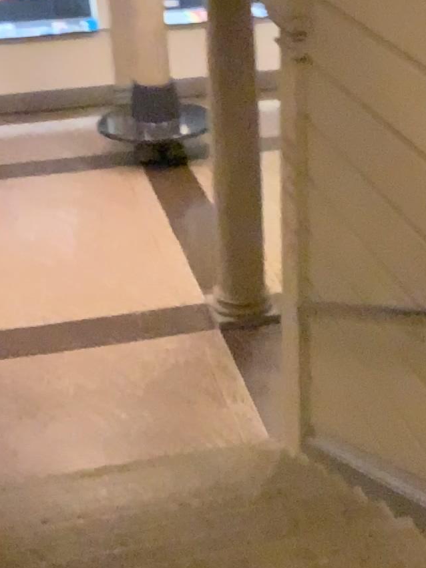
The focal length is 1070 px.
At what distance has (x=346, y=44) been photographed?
465cm

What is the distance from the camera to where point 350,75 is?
462 cm

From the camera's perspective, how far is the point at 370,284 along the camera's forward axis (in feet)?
15.3

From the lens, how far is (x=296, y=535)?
447cm

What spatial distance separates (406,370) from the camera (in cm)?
439

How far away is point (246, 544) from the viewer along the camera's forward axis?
14.5 ft
